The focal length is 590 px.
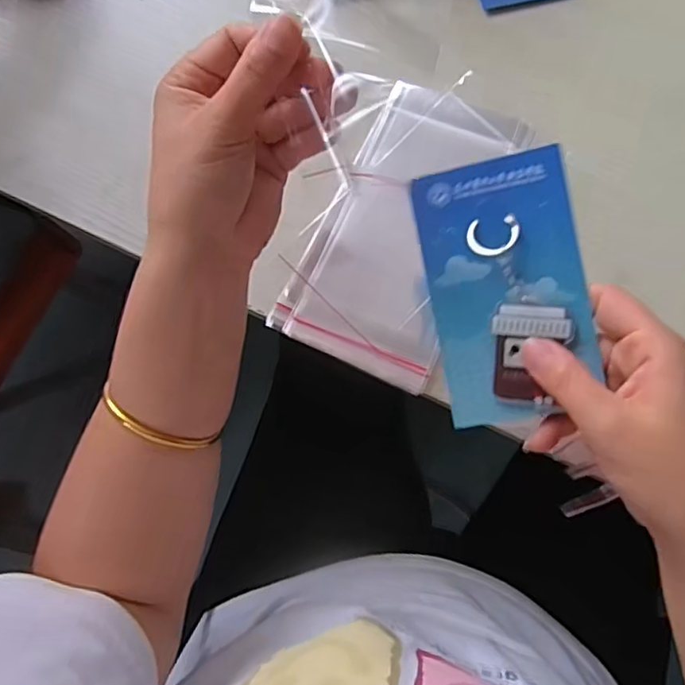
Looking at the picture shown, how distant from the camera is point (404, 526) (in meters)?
0.616

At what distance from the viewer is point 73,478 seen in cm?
33.6

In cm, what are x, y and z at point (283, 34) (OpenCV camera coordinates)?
(-2.6, -13.5, 25.2)

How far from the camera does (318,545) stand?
2.042 ft

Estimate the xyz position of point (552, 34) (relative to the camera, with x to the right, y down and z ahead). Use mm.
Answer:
(158, -232, 416)

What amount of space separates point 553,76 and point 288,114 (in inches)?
9.43

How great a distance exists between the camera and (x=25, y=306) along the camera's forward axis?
0.751m

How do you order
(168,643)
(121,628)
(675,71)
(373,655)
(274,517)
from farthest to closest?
(274,517) → (675,71) → (168,643) → (121,628) → (373,655)

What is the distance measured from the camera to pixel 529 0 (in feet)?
1.377

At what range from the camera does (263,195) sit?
298mm

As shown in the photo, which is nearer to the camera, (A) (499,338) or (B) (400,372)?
(A) (499,338)

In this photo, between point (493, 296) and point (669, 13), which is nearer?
point (493, 296)

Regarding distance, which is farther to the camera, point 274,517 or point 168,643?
point 274,517

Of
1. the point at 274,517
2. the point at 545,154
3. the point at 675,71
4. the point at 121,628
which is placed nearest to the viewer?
the point at 545,154

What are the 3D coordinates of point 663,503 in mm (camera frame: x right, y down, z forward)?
(136, 68, 246)

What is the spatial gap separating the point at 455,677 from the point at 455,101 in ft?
1.103

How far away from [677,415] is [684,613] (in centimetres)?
11.1

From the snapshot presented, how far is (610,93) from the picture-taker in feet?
1.330

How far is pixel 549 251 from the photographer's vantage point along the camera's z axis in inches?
11.33

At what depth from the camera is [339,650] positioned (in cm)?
25.6

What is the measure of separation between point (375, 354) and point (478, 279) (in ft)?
0.316

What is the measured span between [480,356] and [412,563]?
21.4 centimetres

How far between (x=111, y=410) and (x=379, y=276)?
0.565ft
